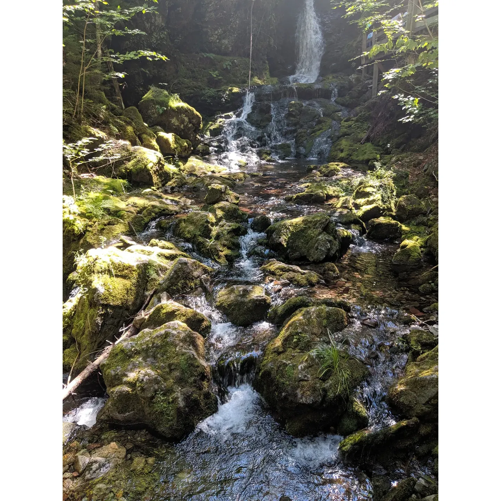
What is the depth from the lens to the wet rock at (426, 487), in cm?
208.2
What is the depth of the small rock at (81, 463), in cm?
249.4
